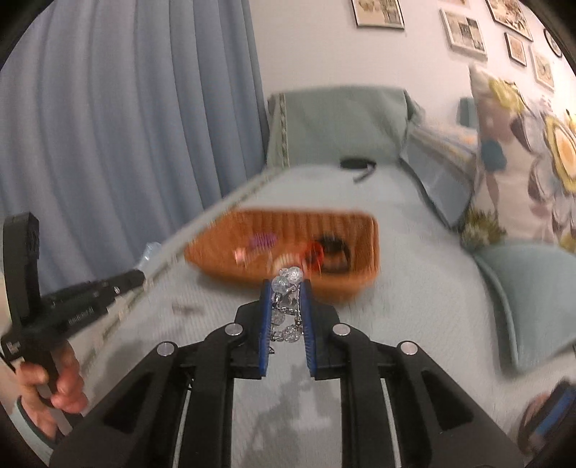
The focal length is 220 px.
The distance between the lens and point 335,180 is 32.3 in.
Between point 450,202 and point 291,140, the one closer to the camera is point 450,202.
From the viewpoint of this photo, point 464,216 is 15.2 in away.
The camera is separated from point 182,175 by 27.4 in.
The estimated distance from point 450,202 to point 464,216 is 2.8 in.
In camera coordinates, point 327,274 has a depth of 12.2 in.
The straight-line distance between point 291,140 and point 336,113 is 11.5 in.
